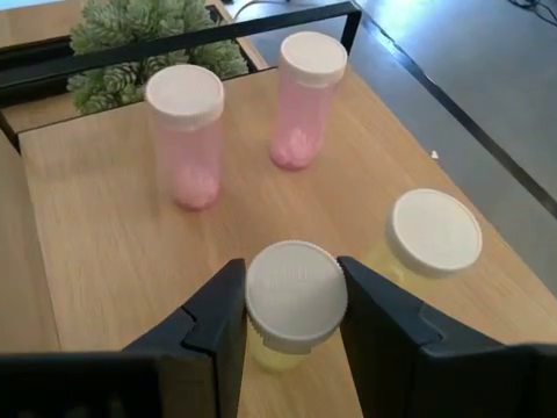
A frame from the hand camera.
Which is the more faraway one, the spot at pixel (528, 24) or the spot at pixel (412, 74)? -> the spot at pixel (528, 24)
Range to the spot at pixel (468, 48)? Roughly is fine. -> Somewhere near 2056 millimetres.
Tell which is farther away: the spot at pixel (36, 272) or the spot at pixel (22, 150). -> That's the spot at pixel (36, 272).
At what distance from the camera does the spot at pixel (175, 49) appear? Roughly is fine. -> I'd say 189 millimetres.
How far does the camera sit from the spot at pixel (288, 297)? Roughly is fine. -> About 93 millimetres.
